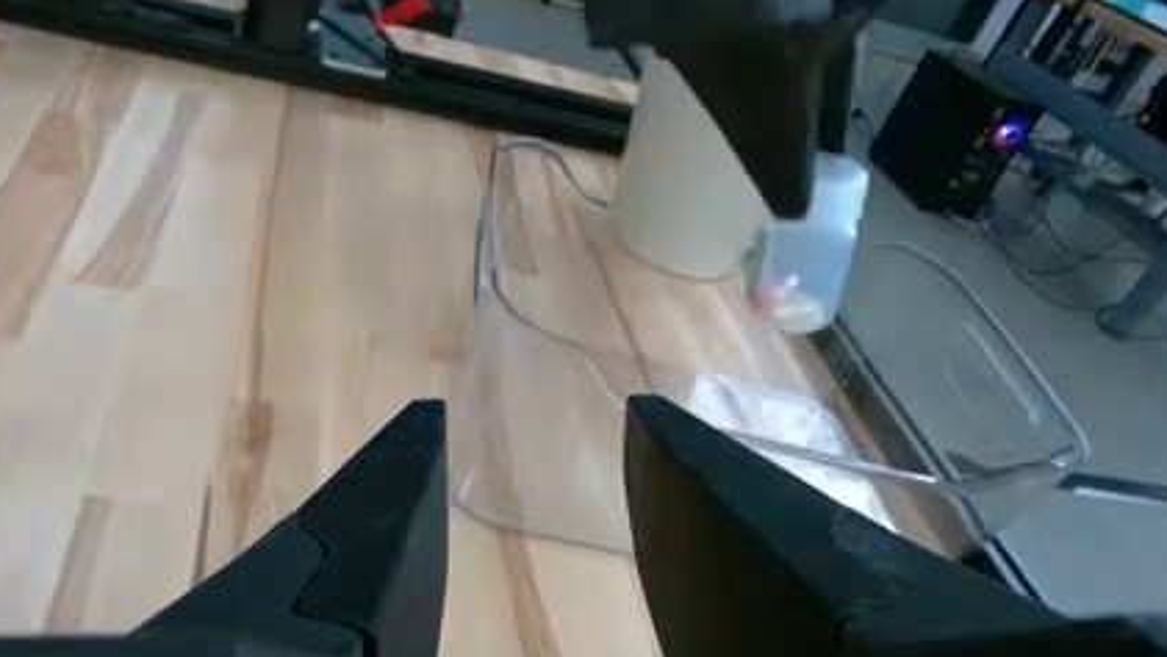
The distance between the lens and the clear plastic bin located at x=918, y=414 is 488 millimetres.
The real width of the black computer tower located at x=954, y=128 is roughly 446 millimetres.
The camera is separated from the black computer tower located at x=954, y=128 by 3331 millimetres.
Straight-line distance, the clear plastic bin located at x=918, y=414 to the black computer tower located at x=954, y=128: 3313 millimetres.
